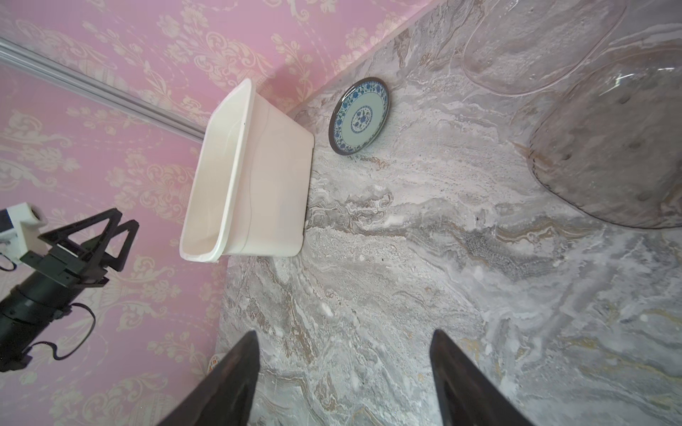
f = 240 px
how far is the white plastic bin near 272,184 away from the gripper tips
Measure in cm.
40.7 centimetres.

